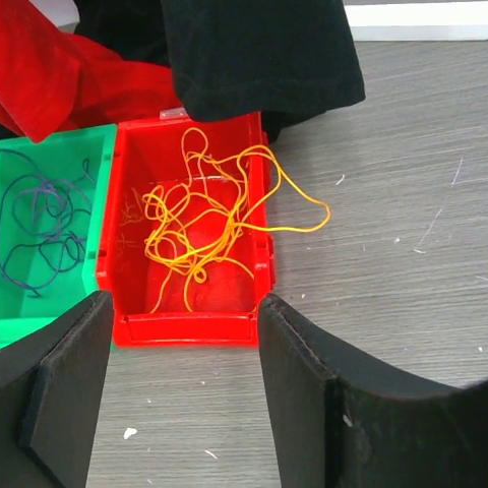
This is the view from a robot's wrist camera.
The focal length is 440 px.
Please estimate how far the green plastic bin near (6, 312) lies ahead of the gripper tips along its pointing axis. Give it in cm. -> 12.2 cm.
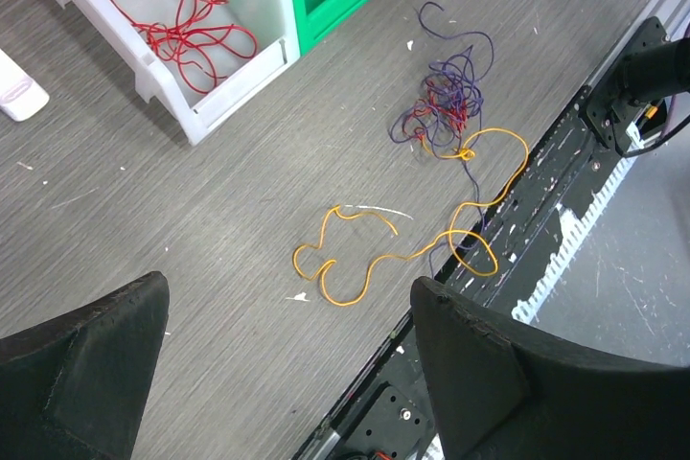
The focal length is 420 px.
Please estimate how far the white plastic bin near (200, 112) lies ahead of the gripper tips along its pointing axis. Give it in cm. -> 18.6 cm.
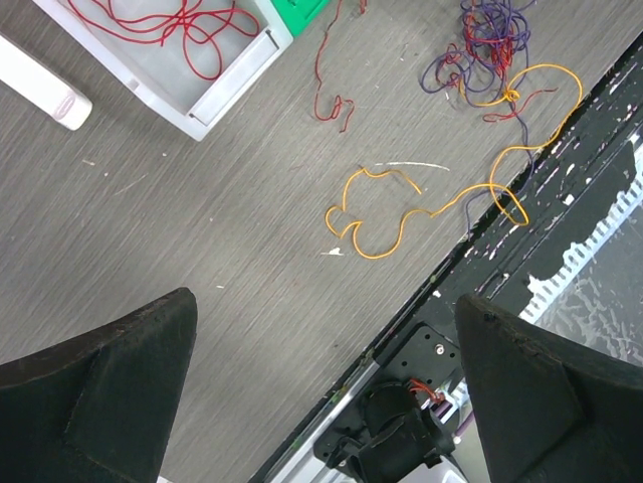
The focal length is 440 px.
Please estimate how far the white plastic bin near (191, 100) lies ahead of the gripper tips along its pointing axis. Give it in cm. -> 26.8 cm.
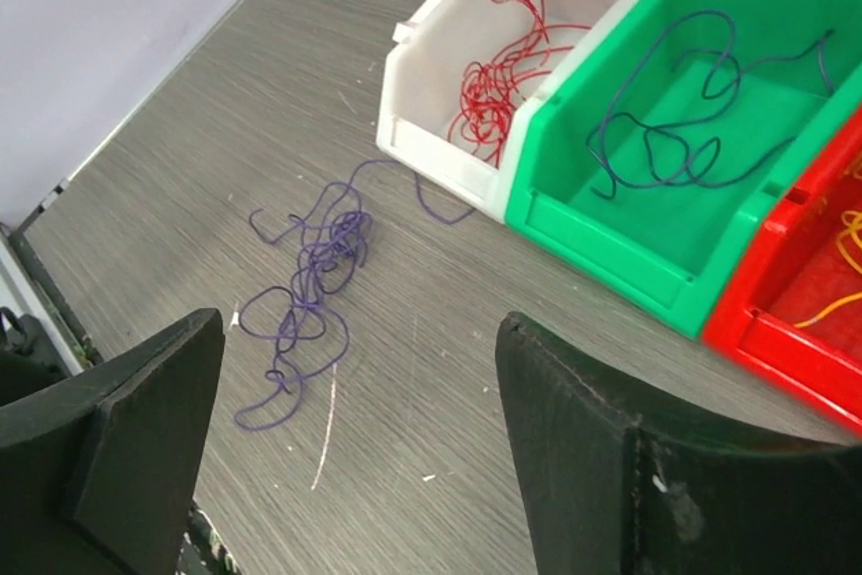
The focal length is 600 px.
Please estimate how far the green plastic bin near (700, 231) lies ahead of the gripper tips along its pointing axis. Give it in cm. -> 13.4 cm.
